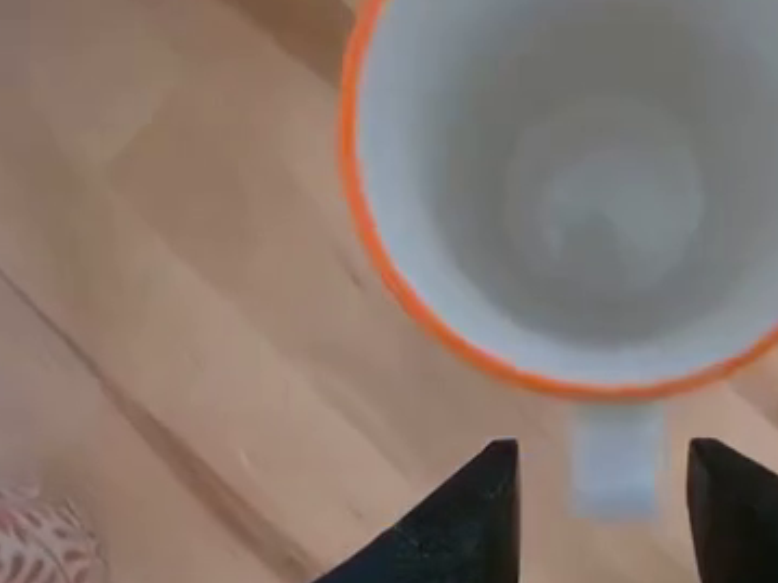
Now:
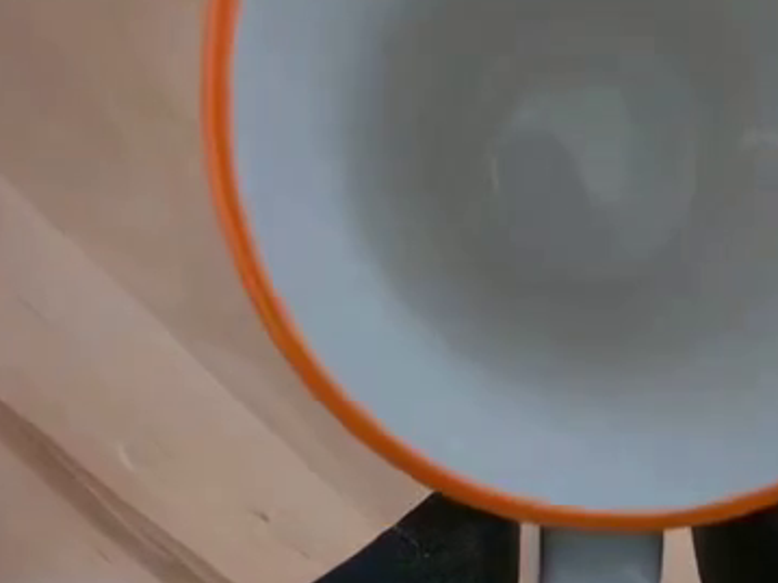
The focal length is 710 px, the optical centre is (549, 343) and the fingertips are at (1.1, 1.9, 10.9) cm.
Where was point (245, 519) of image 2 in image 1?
[342, 516]
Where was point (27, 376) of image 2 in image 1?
[178, 400]
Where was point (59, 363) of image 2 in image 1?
[203, 388]
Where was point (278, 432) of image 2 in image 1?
[370, 439]
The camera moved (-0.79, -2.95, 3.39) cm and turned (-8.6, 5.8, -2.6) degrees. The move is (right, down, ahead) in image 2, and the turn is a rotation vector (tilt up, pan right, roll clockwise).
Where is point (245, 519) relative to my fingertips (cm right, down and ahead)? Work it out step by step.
Same point in image 1: (342, 516)
Lens distortion: small
With the camera's turn undone = (342, 516) rotated by (8.6, -5.8, 2.6) degrees = (262, 399)
Parallax in y = 399 - 519 = -120 px
Pixels from centre = 399 - 343 = 56 px
Depth = (focal length * move down - pixels from centre * move ahead) / parallax = (710 * (-2.95) - 56 * 3.39) / (-120) = (-2094.5 - 189.84) / (-120) = -2284.34 / (-120) = 19.0 cm
Right of the camera = (x - centre x) * depth / focal length = (245 - 549) * 19.0 / 710 = -8.1 cm
Down from the camera = (y - centre y) * depth / focal length = (519 - 343) * 19.0 / 710 = 4.7 cm
Offset = (right, down, depth) - fingertips = (-8.1, 4.7, 19.0) - (1.1, 1.9, 10.9) = (-9.2, 2.8, 8.1) cm
Would closing now pinch that exact spot? no
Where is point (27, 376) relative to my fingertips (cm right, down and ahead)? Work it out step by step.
Same point in image 1: (178, 400)
Lens distortion: small
With the camera's turn undone = (178, 400) rotated by (8.6, -5.8, 2.6) degrees = (81, 274)
Parallax in y = 274 - 376 = -102 px
Pixels from centre = 274 - 343 = -69 px
Depth = (focal length * move down - pixels from centre * move ahead) / parallax = (710 * (-2.95) - (-69) * 3.39) / (-102) = (-2094.5 - (-233.91)) / (-102) = -1860.59 / (-102) = 18.2 cm
Right of the camera ≈ -13.6 cm
Down from the camera ≈ 0.9 cm
Offset = (right, down, depth) - fingertips = (-13.6, 0.9, 18.2) - (1.1, 1.9, 10.9) = (-14.7, -1.0, 7.3) cm
Would closing now pinch that exact spot? no
